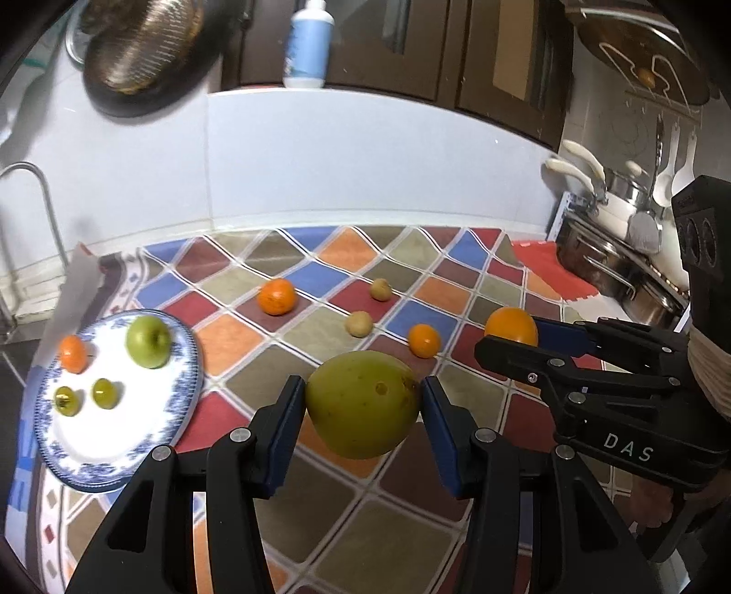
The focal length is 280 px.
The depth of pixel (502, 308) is 15.3 cm.
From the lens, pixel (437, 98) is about 39.0 cm away.
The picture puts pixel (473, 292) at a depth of 38.2 cm.
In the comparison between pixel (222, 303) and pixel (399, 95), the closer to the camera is pixel (222, 303).
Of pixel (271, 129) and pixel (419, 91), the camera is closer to pixel (271, 129).
